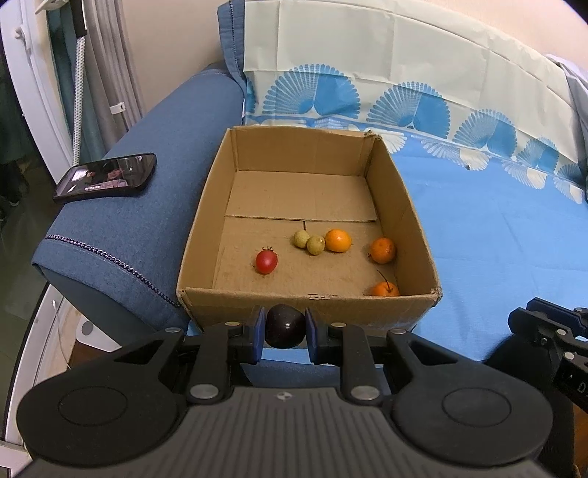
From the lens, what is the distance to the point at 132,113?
0.84 m

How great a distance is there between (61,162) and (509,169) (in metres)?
1.63

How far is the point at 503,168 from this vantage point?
2.127 ft

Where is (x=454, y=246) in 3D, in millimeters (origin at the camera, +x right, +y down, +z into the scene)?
(331, 0, 466)

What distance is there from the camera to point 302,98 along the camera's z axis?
681 mm

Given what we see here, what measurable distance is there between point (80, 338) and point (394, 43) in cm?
137.1

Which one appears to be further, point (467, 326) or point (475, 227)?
point (475, 227)

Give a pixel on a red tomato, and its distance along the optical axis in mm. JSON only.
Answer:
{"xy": [266, 261], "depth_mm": 379}

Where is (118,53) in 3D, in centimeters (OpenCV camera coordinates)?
(-59.5, -68.3, 64.6)

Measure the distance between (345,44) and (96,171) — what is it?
663 mm

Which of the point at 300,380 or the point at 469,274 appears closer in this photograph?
the point at 300,380

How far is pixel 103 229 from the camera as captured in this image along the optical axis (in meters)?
0.27

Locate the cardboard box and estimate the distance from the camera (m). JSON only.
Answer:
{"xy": [245, 301], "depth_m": 0.263}

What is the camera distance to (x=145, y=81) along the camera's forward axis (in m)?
0.83

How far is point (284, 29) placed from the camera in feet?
1.83

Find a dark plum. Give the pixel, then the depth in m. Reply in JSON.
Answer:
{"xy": [285, 330], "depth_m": 0.133}

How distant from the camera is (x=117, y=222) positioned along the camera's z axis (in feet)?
0.92

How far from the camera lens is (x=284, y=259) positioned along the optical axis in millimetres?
413

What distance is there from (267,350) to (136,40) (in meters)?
1.12

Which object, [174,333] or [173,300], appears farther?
[173,300]
